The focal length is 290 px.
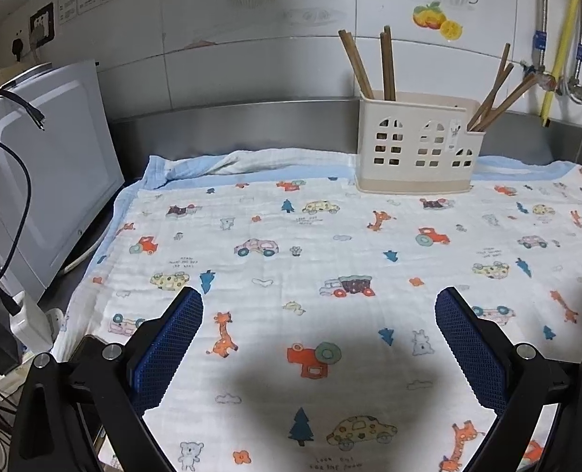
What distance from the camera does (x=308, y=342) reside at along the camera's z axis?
24.5 centimetres

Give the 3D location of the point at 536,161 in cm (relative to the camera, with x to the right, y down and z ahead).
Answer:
(56.9, -16.2, 47.9)

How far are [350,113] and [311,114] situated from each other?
0.065 metres

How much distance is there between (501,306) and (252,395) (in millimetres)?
258

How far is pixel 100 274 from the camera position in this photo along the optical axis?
301mm

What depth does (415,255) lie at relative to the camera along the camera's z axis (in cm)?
31.4

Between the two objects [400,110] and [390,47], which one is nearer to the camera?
[390,47]

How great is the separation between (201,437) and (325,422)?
97 mm

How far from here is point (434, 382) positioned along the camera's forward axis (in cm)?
19.9

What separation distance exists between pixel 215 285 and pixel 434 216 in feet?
0.972

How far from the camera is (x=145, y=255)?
0.338m

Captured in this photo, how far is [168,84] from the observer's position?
0.436 m

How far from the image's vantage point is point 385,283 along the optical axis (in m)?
0.288

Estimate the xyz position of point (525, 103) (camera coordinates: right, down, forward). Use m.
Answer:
(0.497, -0.273, 0.419)

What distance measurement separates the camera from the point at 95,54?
37.9 centimetres

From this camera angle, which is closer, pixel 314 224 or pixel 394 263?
pixel 394 263

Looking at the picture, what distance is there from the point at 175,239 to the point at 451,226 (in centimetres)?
36.5

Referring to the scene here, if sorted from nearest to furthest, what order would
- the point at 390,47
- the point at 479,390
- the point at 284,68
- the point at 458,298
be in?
the point at 479,390 → the point at 458,298 → the point at 390,47 → the point at 284,68

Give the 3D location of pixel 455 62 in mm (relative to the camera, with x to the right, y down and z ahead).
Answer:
(292, -309, 392)

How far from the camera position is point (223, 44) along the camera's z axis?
0.393 meters

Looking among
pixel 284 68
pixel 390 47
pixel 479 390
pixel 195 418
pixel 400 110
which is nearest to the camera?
pixel 479 390

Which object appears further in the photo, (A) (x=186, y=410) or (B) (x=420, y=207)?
(B) (x=420, y=207)

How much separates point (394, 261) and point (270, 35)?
1.275ft
